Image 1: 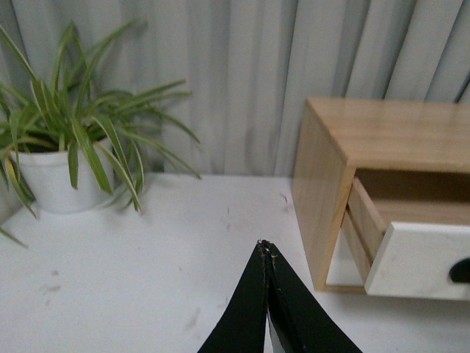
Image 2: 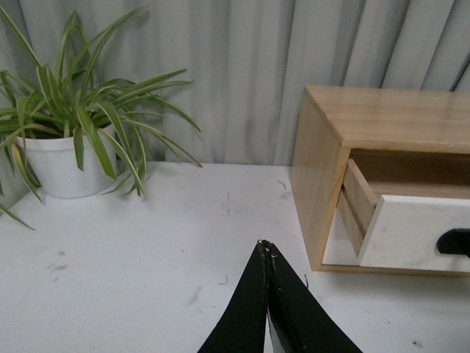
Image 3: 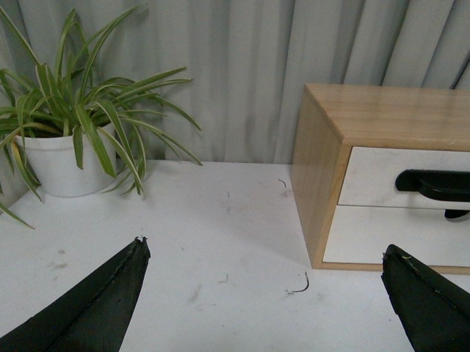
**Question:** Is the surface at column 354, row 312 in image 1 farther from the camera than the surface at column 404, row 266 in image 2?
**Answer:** yes

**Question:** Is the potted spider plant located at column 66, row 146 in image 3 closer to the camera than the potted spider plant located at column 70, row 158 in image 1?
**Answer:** no

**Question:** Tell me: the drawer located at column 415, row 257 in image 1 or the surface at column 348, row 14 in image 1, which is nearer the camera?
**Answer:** the drawer located at column 415, row 257 in image 1

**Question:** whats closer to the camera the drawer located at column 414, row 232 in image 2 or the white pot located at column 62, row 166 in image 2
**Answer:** the drawer

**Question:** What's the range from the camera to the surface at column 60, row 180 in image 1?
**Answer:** 500 mm

